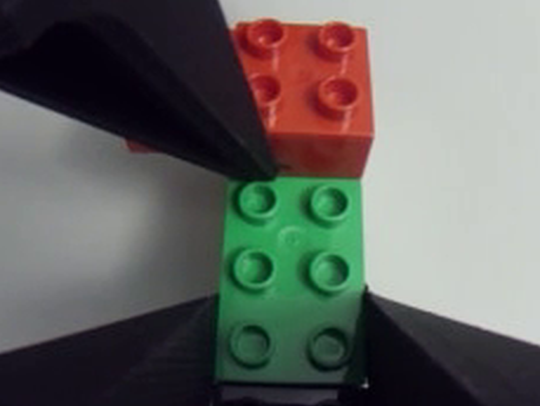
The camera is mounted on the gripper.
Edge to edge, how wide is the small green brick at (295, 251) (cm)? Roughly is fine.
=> 3
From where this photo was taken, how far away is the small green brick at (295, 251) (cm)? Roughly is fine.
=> 12
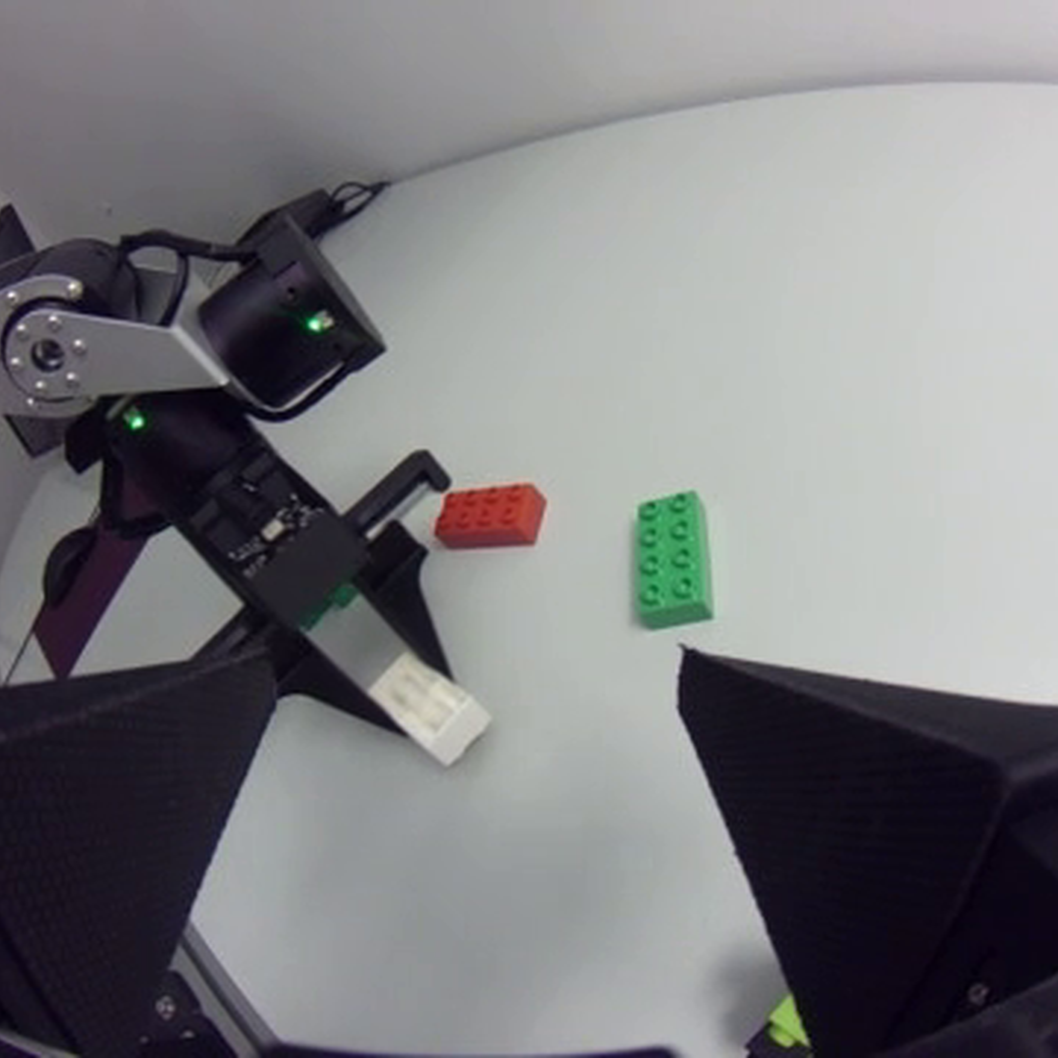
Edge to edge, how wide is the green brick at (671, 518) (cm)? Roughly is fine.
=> 3
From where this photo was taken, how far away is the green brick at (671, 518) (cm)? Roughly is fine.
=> 32
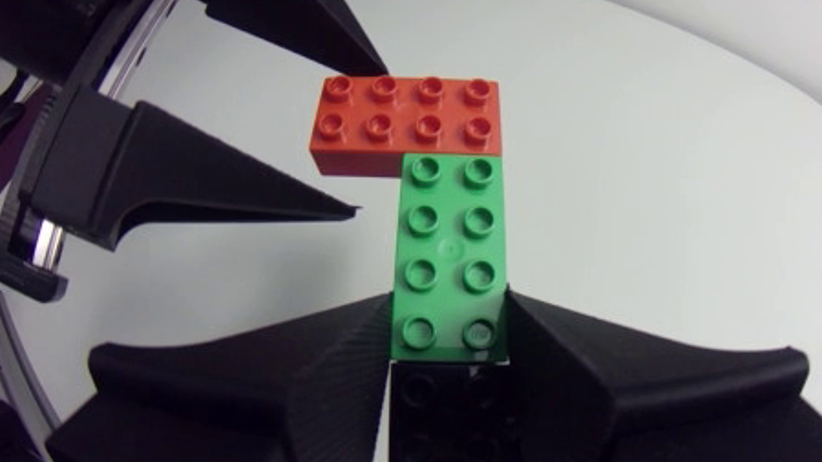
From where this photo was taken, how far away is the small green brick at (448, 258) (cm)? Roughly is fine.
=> 12
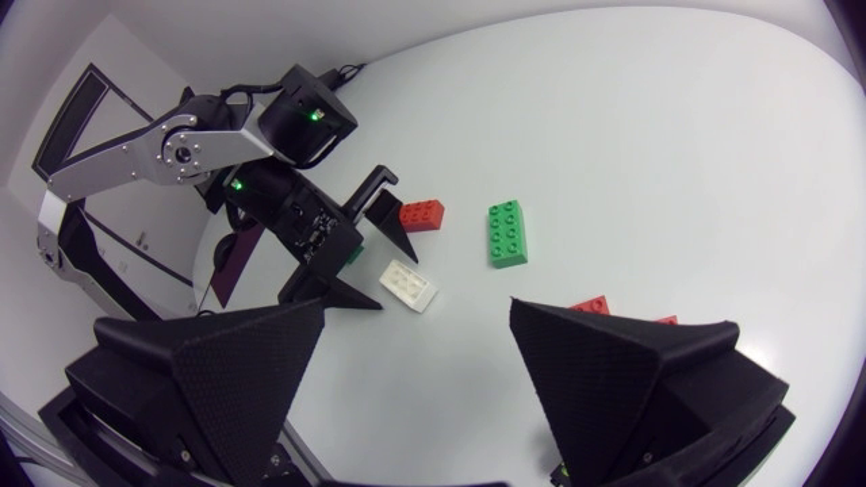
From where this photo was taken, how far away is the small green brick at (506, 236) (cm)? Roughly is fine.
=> 28
